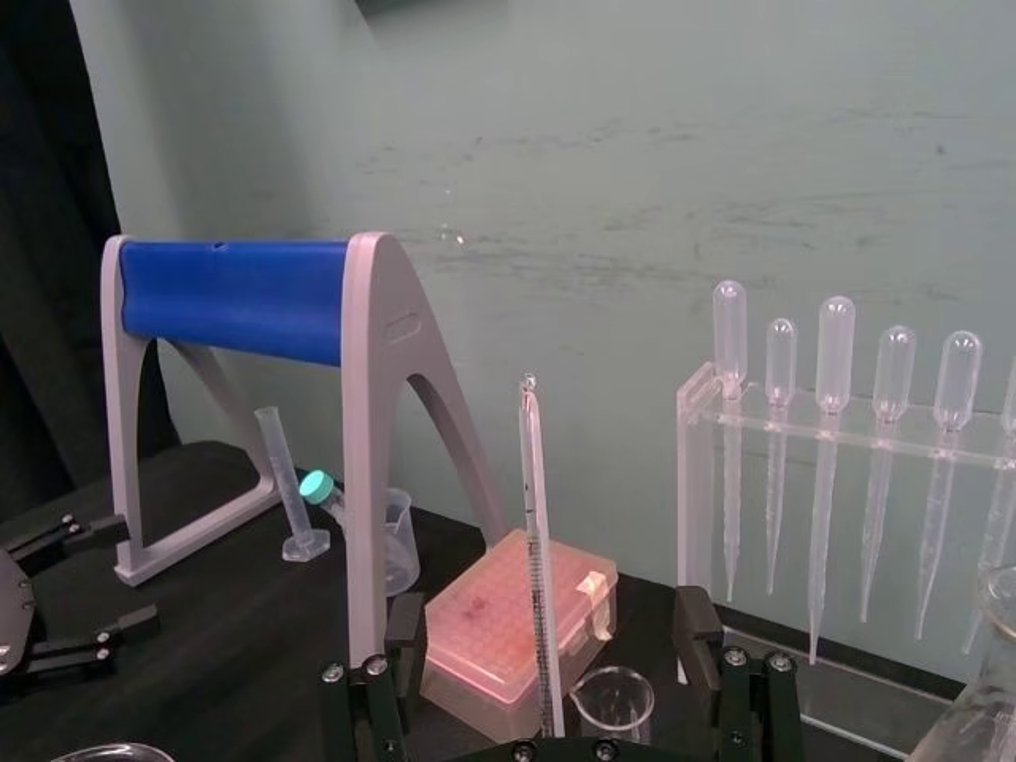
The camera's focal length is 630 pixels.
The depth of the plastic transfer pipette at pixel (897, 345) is 260 mm.
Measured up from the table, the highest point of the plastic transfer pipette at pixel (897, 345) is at 221 mm.
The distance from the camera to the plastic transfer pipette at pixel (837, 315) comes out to 269 mm.
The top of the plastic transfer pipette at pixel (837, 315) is 231 mm above the table.
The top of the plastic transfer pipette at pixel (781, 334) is 221 mm above the table.
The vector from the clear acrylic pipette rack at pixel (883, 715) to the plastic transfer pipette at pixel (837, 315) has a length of 222 mm.
